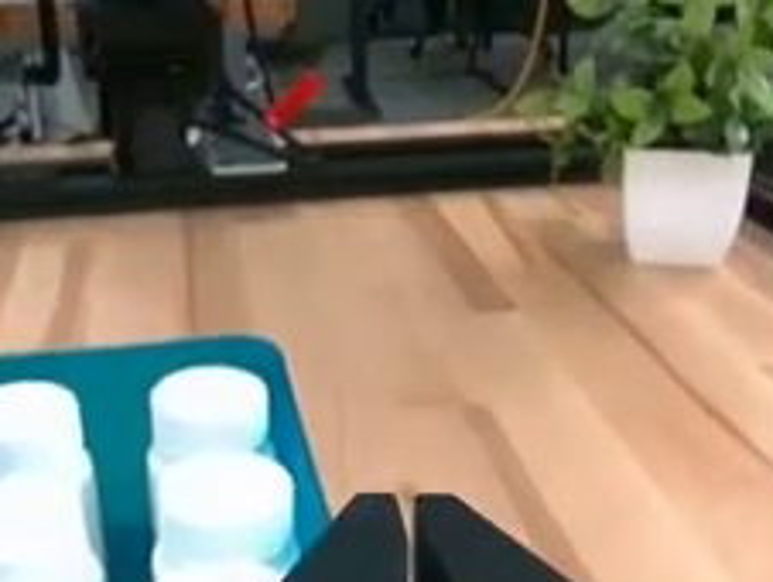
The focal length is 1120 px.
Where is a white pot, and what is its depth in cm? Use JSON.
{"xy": [682, 186], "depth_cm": 58.0}
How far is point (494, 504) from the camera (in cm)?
40.8
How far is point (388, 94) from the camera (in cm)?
364.1
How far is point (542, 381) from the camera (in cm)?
49.5
